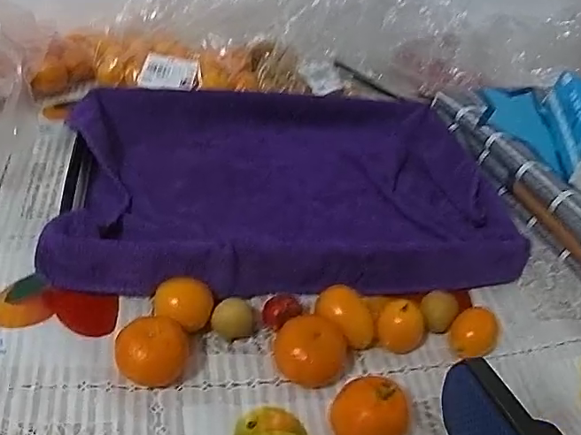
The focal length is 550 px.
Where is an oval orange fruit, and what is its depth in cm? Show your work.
Location: (307, 348)
Opposite edges: (273, 351), (346, 351)
Apparent size = 346 - 273 = 73 px
True size ≈ 4.1 cm
Distance from the camera = focal length × true size / apparent size = 550 × 4.1 / 73 = 30.9 cm
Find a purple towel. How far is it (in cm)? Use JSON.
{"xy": [249, 193], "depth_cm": 42.7}
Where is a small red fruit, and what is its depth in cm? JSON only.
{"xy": [278, 309], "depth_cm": 31.9}
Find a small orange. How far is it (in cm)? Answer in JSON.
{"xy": [371, 404], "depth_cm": 25.2}
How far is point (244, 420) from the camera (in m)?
0.277
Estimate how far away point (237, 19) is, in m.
0.570
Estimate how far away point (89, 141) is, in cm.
41.4
